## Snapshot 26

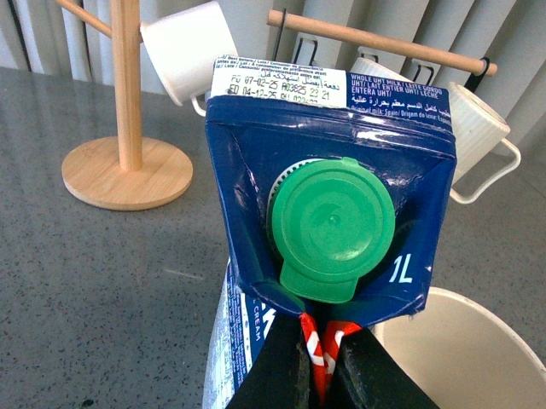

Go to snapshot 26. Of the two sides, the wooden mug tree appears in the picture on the left.
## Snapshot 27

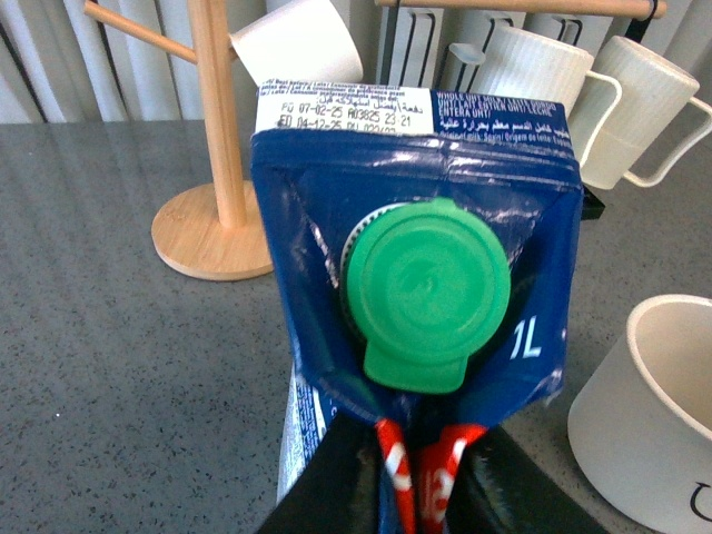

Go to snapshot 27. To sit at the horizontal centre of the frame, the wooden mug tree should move right.
